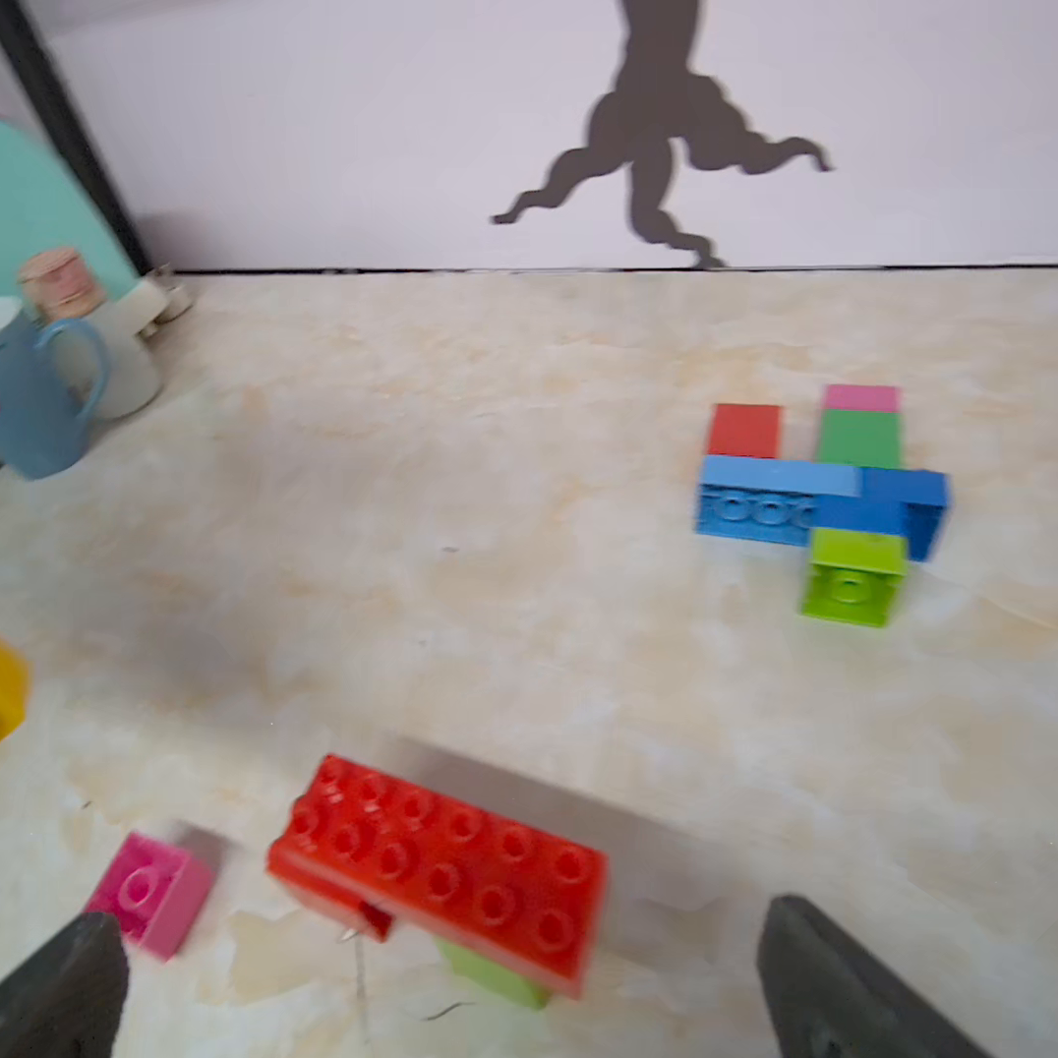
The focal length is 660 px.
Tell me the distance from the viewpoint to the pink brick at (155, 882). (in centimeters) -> 24.9 centimeters
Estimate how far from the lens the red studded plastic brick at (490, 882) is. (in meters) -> 0.186 meters
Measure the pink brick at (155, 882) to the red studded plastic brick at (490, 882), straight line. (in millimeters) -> 139 millimeters
